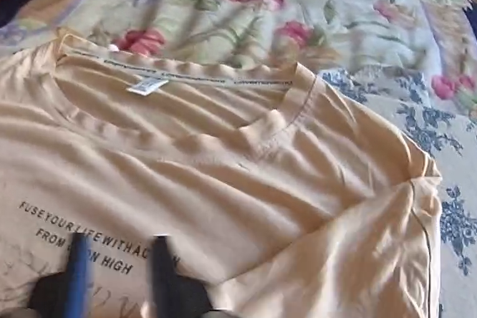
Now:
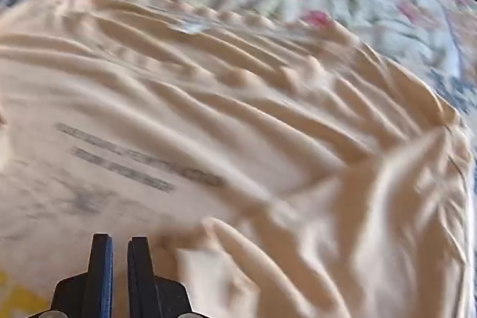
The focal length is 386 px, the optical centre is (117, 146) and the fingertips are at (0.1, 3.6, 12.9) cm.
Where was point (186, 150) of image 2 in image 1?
[142, 228]
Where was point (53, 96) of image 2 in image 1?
[16, 173]
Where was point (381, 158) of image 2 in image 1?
[339, 223]
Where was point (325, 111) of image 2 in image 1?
[284, 172]
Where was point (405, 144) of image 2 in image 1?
[366, 203]
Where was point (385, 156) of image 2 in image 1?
[343, 220]
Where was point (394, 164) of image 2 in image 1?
[352, 230]
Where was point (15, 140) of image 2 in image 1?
out of view
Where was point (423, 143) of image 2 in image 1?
[385, 202]
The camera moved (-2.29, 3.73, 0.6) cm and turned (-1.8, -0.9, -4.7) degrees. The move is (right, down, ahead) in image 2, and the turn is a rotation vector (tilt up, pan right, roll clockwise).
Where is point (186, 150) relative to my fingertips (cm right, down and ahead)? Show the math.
Same point in image 1: (142, 228)
Lens distortion: small
With the camera's turn undone = (142, 228) rotated by (1.8, 0.9, 4.7) degrees = (142, 218)
Disparity in y = 218 - 150 = 68 px
Pixels from centre = 218 - 146 = 72 px
Depth = (focal length · move down - pixels from centre · move ahead) / disparity = (386 · 3.73 - 72 · 0.6) / 68 = (1439.78 - 43.2) / 68 = 1396.58 / 68 = 20.5 cm
Right of the camera = (x - centre x) · depth / focal length = (186 - 117) · 20.5 / 386 = 3.7 cm
Down from the camera = (y - centre y) · depth / focal length = (150 - 146) · 20.5 / 386 = 0.2 cm
From the fingertips = (right, down, depth) - fingertips = (3.7, 0.2, 20.5) - (0.1, 3.6, 12.9) = (3.6, -3.4, 7.6) cm
Between the fingers? no
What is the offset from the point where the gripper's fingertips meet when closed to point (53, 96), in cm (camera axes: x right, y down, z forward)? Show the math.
Same point in image 1: (16, 173)
Lens distortion: small
With the camera's turn undone = (16, 173) rotated by (1.8, 0.9, 4.7) degrees = (21, 153)
Disparity in y = 153 - 96 = 57 px
Pixels from centre = 153 - 146 = 7 px
Depth = (focal length · move down - pixels from centre · move ahead) / disparity = (386 · 3.73 - 7 · 0.6) / 57 = (1439.78 - 4.2) / 57 = 1435.58 / 57 = 25.2 cm
Right of the camera = (x - centre x) · depth / focal length = (53 - 117) · 25.2 / 386 = -4.2 cm
Down from the camera = (y - centre y) · depth / focal length = (96 - 146) · 25.2 / 386 = -3.3 cm
From the fingertips = (right, down, depth) - fingertips = (-4.2, -3.3, 25.2) - (0.1, 3.6, 12.9) = (-4.3, -6.9, 12.3) cm
Between the fingers? no
